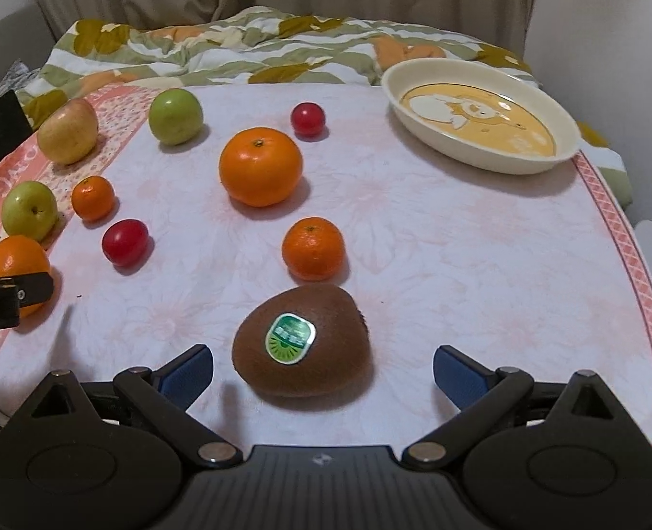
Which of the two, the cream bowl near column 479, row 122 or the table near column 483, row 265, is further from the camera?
The cream bowl.
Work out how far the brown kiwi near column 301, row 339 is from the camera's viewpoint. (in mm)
144mm.
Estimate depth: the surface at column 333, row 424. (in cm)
15.8cm.
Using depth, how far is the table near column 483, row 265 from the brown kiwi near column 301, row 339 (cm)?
13.5cm.
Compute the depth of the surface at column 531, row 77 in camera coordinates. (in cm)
79.2cm.
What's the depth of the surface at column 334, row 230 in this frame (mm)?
198mm.
